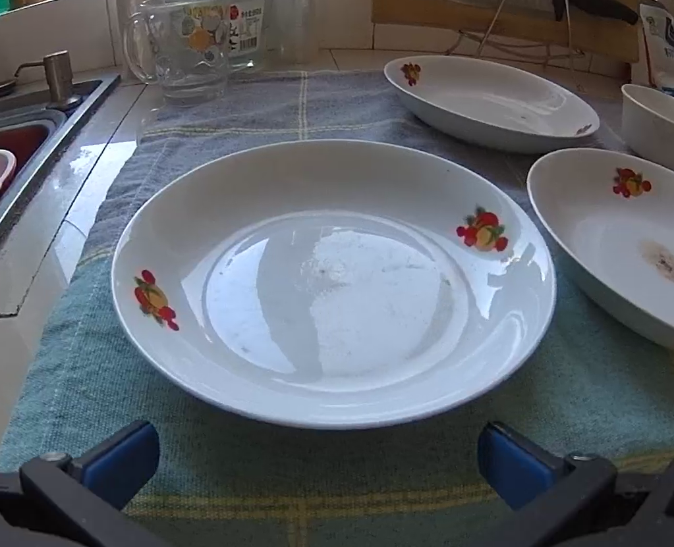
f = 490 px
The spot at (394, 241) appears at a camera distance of 9 in.
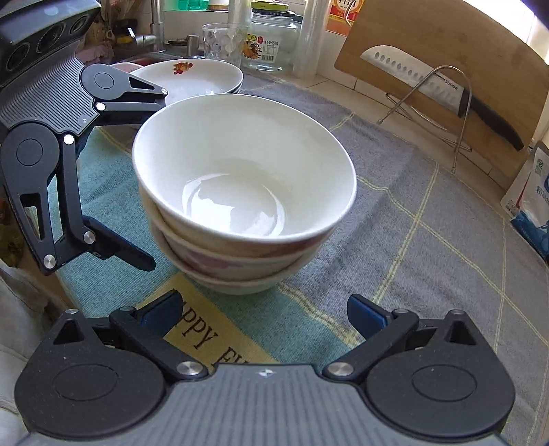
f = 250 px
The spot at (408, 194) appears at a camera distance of 10 in.
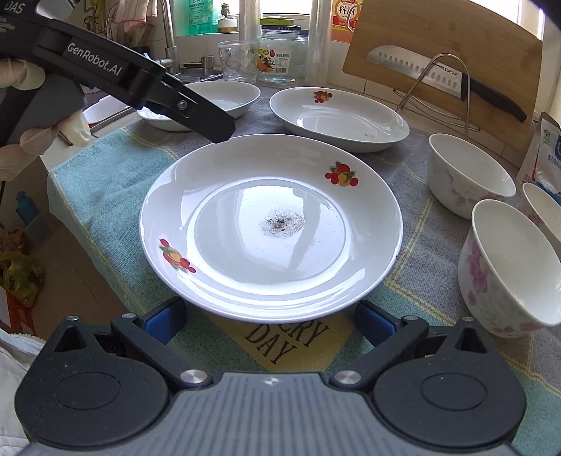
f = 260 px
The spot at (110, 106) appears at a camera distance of 20 in.
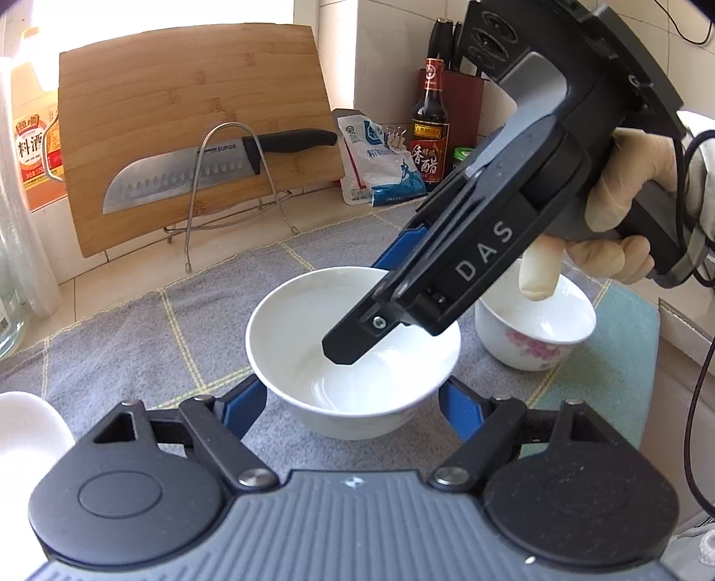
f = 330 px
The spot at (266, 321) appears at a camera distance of 7 in.
